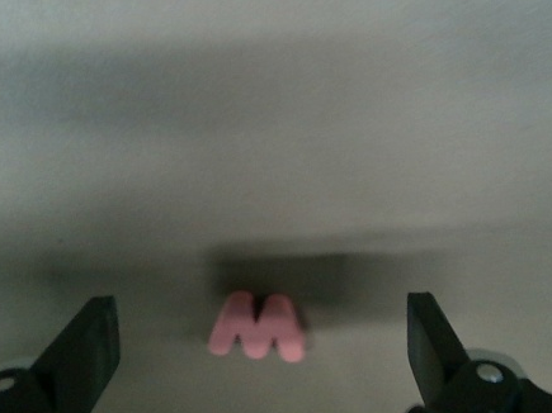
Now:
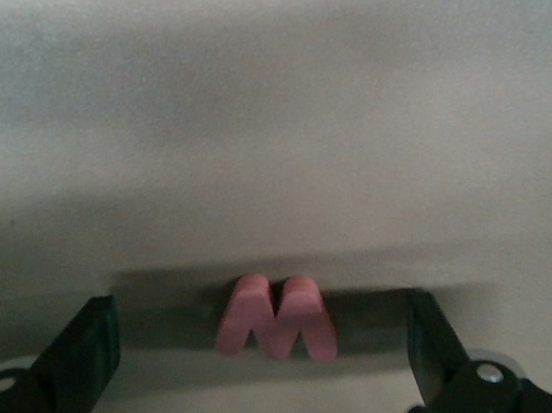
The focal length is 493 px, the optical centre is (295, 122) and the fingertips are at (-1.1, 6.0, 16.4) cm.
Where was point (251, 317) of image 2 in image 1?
[237, 324]
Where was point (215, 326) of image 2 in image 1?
[208, 327]
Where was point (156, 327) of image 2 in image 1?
[160, 324]
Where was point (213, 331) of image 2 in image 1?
[207, 331]
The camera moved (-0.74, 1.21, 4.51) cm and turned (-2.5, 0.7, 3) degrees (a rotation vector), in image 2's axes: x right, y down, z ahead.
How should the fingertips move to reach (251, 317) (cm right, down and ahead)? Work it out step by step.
Match in image 1: (237, 324)
Lens distortion: small
With the camera's turn undone = (237, 324) rotated by (2.5, -0.7, -3) degrees = (242, 302)
Parallax in y = 302 - 317 = -15 px
Pixels from centre = 302 - 122 = 180 px
Depth = (focal length * move down - pixels from centre * move ahead) / parallax = (493 * 1.21 - 180 * 4.51) / (-15) = (596.53 - 811.8) / (-15) = -215.27 / (-15) = 14.4 cm
Right of the camera = (x - centre x) * depth / focal length = (251 - 295) * 14.4 / 493 = -1.3 cm
Down from the camera = (y - centre y) * depth / focal length = (317 - 122) * 14.4 / 493 = 5.7 cm
Offset = (right, down, depth) - fingertips = (-1.3, 5.7, 14.4) - (-1.1, 6.0, 16.4) = (-0.2, -0.3, -2.0) cm
Between the fingers? yes
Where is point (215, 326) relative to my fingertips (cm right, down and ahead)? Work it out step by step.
Match in image 1: (208, 327)
Lens distortion: small, but the parallax is too slight for a reliable depth
Depth by eye: about 14.9 cm
Right of the camera = (x - centre x) * depth / focal length = (215 - 295) * 14.9 / 493 = -2.4 cm
Down from the camera = (y - centre y) * depth / focal length = (326 - 122) * 14.9 / 493 = 6.2 cm
Offset = (right, down, depth) - fingertips = (-2.4, 6.2, 14.9) - (-1.1, 6.0, 16.4) = (-1.3, 0.2, -1.5) cm
Between the fingers? yes
